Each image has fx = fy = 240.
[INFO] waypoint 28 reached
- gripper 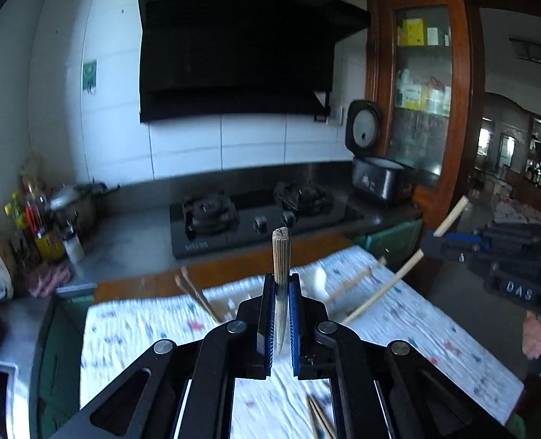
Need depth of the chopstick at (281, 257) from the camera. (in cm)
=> Approximately 10.8cm.
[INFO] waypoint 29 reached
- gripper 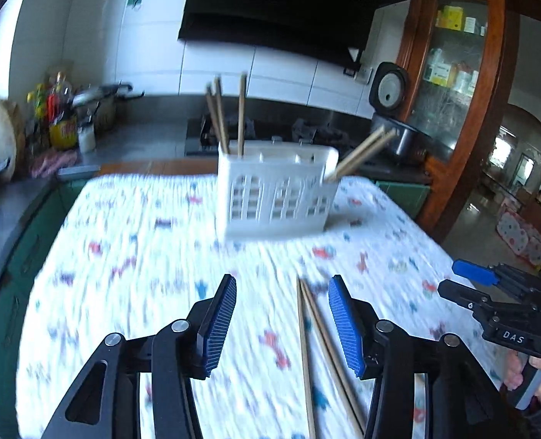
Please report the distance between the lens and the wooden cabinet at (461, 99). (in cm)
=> The camera is 79.2cm from the wooden cabinet at (461, 99).
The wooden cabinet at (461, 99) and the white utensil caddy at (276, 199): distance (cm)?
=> Looks like 120.1cm.
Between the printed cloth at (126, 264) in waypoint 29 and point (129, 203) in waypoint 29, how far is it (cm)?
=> Around 16.7cm.
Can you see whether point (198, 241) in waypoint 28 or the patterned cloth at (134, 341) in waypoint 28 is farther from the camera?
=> Point (198, 241) in waypoint 28 is farther.
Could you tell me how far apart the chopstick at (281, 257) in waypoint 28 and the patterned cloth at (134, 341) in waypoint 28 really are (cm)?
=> Best guess: 45.6cm.
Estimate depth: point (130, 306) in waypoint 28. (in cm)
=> Maybe 46.2cm.
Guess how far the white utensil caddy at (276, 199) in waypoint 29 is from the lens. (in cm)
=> I'd estimate 34.6cm.
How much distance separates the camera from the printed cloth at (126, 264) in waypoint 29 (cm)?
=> The printed cloth at (126, 264) in waypoint 29 sits about 29.4cm away.
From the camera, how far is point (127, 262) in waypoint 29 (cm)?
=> Approximately 29.8cm.
